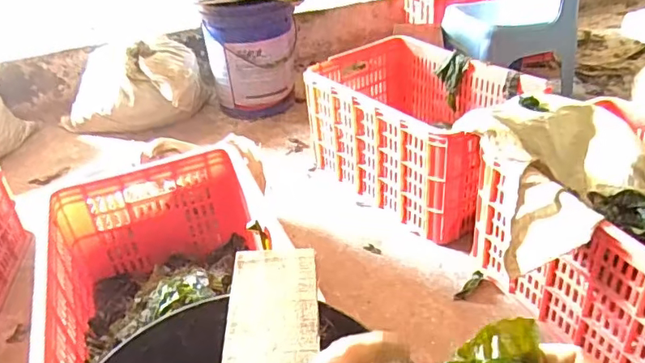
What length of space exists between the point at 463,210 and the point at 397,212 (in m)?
0.180

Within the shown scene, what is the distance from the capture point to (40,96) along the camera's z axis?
5.854 ft

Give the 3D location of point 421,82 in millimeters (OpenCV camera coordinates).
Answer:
(274, -273, 1483)

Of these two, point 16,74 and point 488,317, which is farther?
point 16,74

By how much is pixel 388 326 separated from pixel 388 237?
27.2 cm

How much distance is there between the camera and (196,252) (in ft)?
3.648

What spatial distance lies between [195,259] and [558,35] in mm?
1177

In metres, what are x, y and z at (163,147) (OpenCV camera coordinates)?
(-0.324, -0.070, 1.098)

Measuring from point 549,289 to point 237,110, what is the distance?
1154 millimetres

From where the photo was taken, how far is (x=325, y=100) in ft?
4.401

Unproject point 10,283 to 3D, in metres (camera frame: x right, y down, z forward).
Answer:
(-0.691, 0.225, 1.193)

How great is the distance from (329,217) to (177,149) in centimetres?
40.3

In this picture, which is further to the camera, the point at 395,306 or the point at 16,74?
the point at 16,74

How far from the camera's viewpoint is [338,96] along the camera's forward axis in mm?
1282

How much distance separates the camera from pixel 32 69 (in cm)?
176.8

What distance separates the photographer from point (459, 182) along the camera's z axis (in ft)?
3.605

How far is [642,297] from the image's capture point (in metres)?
0.755

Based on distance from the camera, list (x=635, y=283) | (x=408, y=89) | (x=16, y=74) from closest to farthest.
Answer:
(x=635, y=283) < (x=408, y=89) < (x=16, y=74)

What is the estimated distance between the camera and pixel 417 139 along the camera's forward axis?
1095mm

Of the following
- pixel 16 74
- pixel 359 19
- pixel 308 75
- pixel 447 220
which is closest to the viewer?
pixel 447 220

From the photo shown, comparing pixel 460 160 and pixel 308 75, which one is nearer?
pixel 460 160

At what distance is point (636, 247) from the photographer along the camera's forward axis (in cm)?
73.7

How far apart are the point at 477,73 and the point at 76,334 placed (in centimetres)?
101.8
